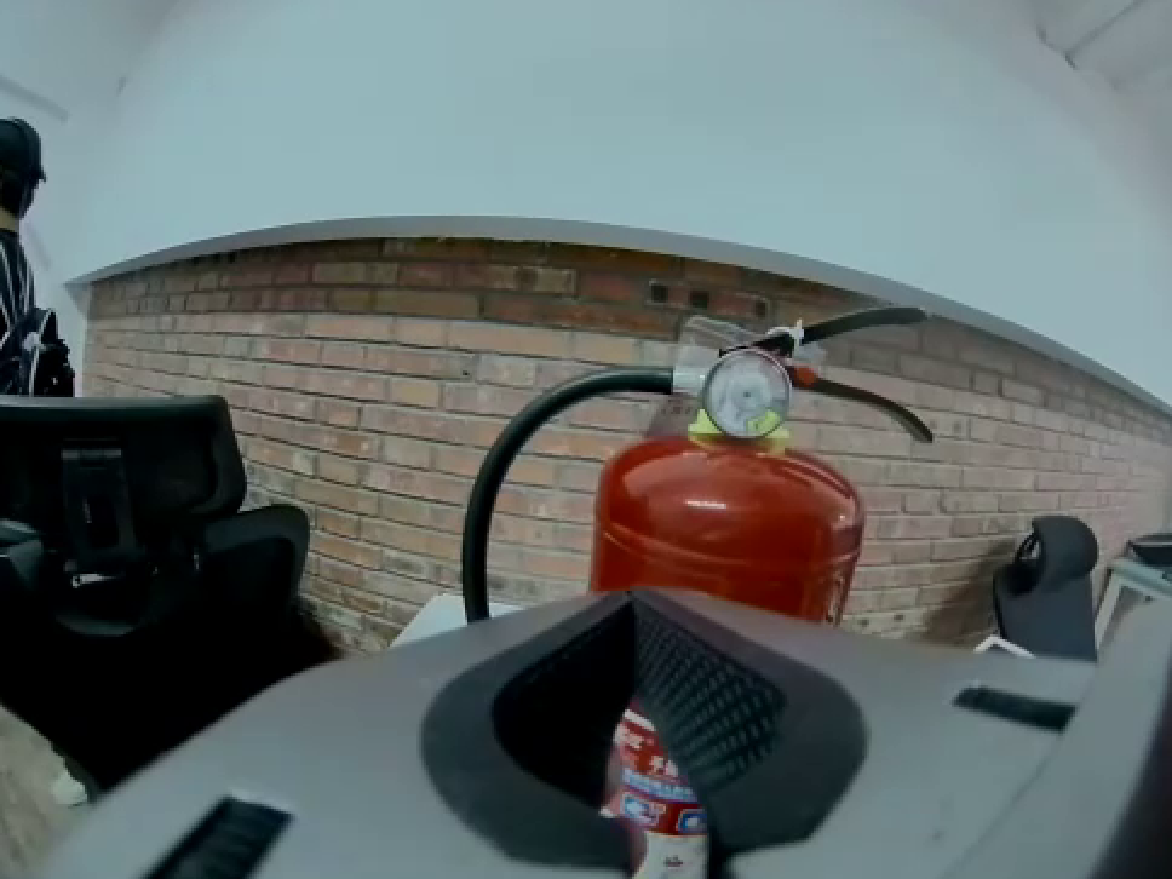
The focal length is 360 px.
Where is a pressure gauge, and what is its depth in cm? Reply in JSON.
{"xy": [744, 395], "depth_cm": 14.8}
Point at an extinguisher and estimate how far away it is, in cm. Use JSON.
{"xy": [713, 504], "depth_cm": 12.9}
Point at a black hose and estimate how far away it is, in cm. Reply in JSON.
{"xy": [616, 378], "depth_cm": 17.9}
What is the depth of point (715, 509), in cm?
12.8
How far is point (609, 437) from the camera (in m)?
0.66
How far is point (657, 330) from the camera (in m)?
0.65
